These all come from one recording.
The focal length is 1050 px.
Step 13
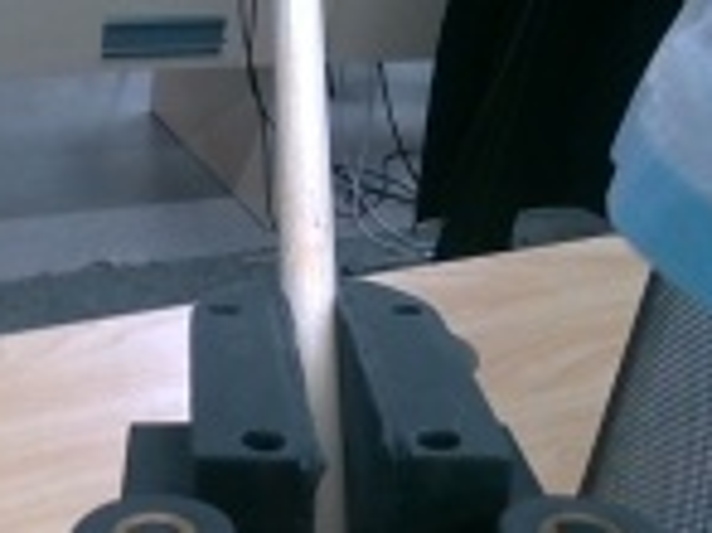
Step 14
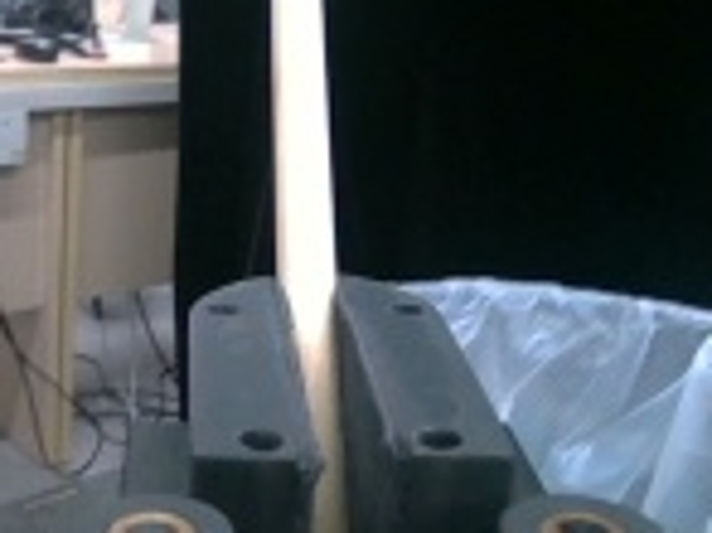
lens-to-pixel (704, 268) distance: 1.32 m
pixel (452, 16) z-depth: 1.55 m
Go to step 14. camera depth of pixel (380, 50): 1.58 m
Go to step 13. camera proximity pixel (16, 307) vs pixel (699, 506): pixel (699, 506)
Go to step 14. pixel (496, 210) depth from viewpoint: 1.53 m
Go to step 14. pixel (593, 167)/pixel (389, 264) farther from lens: pixel (389, 264)
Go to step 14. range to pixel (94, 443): 1.90 m
